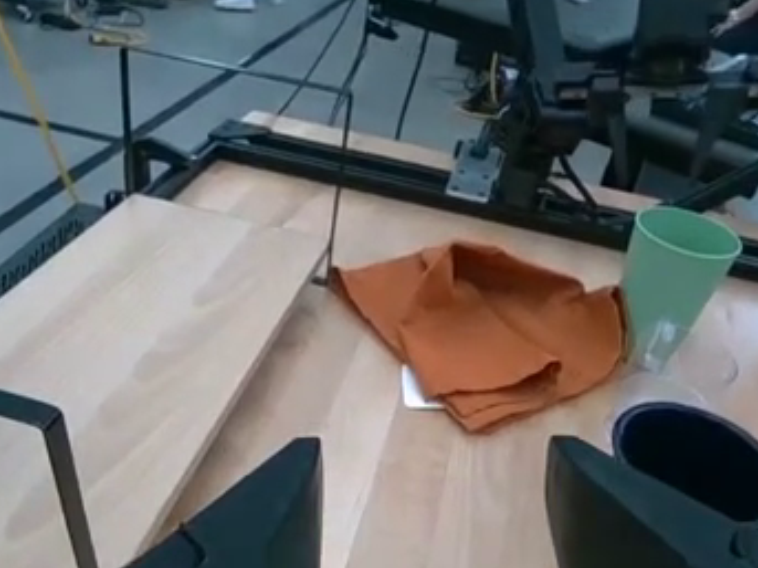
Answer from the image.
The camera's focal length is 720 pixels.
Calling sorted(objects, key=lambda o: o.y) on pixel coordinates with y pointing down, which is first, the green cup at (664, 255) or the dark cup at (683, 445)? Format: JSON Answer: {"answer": "the green cup"}
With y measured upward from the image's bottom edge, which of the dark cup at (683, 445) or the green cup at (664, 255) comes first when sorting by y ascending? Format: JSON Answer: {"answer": "the dark cup"}
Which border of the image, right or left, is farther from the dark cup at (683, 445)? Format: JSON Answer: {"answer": "left"}
